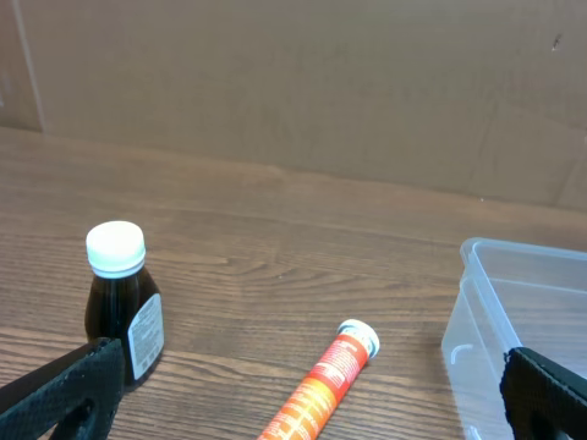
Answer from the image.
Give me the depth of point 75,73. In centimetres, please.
That's 58.1 cm.
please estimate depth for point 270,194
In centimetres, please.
Roughly 53.3 cm from the viewpoint.
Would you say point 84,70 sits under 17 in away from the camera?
no
